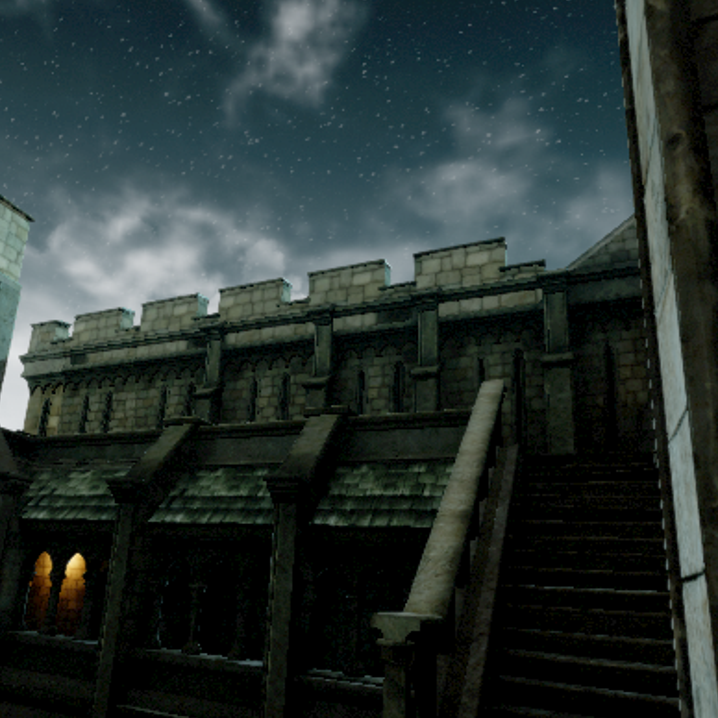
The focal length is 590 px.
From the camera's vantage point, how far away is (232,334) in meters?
17.4

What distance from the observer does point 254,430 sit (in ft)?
40.5

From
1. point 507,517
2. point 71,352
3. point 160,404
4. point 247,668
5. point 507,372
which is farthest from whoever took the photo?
point 71,352

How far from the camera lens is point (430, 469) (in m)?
10.6

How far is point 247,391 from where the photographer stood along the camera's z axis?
16.8m

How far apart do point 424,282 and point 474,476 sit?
9022 mm

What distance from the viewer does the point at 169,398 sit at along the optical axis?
1761 centimetres

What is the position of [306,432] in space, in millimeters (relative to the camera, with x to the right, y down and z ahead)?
(-1056, 1456, 11326)

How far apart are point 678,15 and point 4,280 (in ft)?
51.1

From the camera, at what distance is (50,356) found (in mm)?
19666

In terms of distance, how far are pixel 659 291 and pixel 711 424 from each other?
0.93 m

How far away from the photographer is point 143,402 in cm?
1790

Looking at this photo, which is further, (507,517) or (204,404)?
(204,404)

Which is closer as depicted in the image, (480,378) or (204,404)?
(480,378)

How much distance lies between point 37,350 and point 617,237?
59.9 feet

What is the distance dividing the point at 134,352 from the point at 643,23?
1796 centimetres

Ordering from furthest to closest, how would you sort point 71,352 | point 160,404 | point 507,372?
point 71,352, point 160,404, point 507,372

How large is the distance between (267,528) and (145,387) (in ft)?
31.8

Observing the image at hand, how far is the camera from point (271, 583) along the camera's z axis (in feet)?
30.6

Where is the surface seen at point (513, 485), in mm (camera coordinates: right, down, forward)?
(2339, 2011, 9346)

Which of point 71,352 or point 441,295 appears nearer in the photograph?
point 441,295

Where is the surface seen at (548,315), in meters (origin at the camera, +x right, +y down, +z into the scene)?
(4.23, -0.88, 14.43)

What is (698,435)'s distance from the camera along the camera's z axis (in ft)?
5.38
